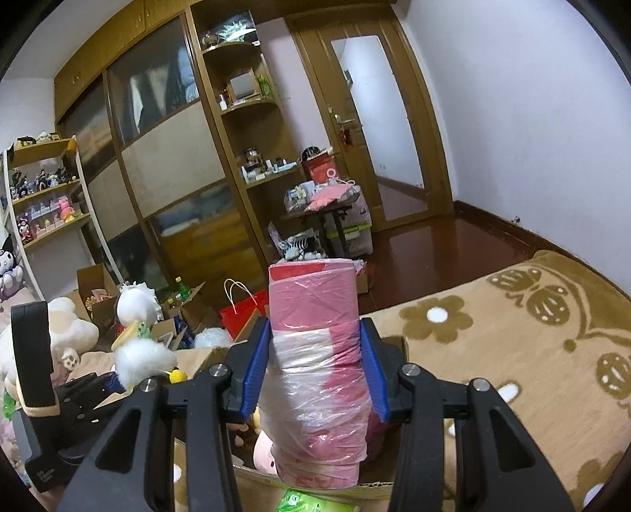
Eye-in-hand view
* **pixel <307, 101> camera distance:** 1.5 metres
* **pixel <508, 225> range from camera:** 1.2 metres
* **camera-to-pixel <440, 228> distance:** 1.7 metres
* **Euclidean distance pixel <181, 139> to pixel <307, 101>:** 1.0 metres
* **pixel <268, 172> rearward offset from pixel <279, 316>:** 1.2 metres
* **depth of pixel <181, 139>:** 1.1 metres
